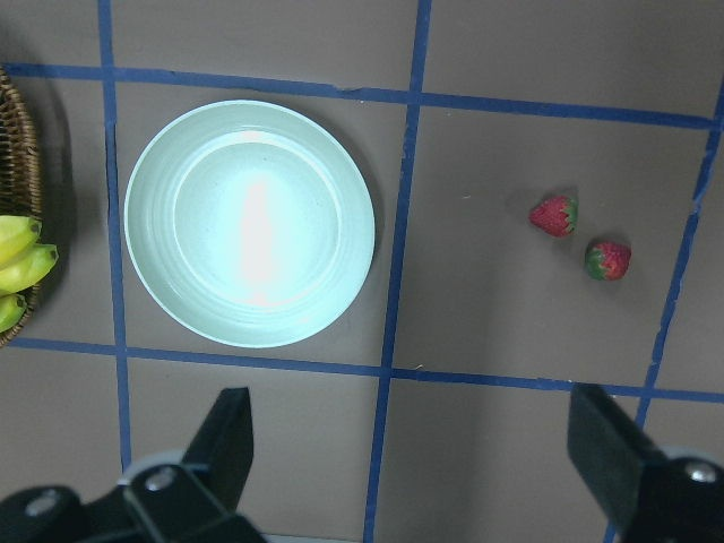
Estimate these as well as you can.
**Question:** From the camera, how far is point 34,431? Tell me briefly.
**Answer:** That's 0.501m.

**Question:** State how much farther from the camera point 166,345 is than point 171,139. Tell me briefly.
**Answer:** I'd say 0.071m.

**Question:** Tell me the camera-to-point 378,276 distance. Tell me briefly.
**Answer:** About 0.454m from the camera.

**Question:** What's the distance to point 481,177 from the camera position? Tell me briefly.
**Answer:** 0.429m from the camera.

